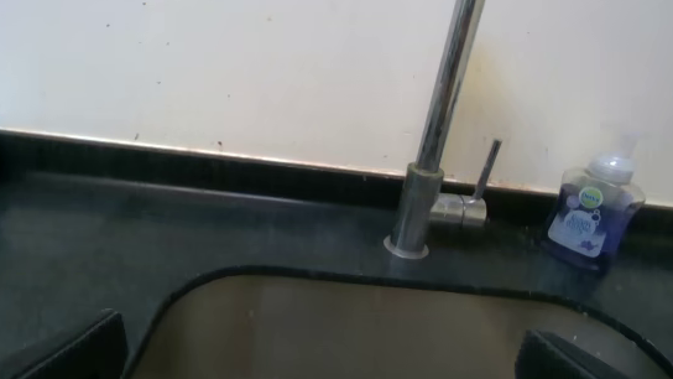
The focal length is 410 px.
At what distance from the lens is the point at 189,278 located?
320 millimetres

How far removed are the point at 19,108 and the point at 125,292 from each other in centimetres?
27.7

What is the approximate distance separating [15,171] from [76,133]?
0.260 ft

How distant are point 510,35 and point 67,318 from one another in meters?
0.462

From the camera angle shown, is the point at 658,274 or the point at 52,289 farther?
the point at 658,274

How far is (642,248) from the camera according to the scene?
17.89 inches

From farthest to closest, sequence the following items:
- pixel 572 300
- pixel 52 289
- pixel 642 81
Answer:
1. pixel 642 81
2. pixel 572 300
3. pixel 52 289

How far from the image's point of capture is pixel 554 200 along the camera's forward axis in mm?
466

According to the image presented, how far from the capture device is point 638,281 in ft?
1.299

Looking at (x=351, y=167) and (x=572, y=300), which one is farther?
(x=351, y=167)

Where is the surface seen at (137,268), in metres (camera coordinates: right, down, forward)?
(-0.163, 0.064, 0.323)

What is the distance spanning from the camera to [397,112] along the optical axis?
0.443m

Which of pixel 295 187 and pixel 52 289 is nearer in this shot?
pixel 52 289

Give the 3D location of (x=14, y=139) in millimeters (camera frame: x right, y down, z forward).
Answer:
(-345, -54, 418)

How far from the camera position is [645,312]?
0.354m

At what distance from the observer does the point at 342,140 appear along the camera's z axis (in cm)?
45.4

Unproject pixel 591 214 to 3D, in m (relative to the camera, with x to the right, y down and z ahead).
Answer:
(0.247, 0.025, 0.396)

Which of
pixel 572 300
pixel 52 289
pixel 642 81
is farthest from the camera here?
pixel 642 81

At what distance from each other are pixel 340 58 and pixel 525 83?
0.198 metres

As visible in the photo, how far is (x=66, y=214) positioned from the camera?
1.232 ft

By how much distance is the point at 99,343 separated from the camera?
8.4cm

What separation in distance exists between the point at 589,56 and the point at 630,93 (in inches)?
2.60

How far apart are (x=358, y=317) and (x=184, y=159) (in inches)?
9.95
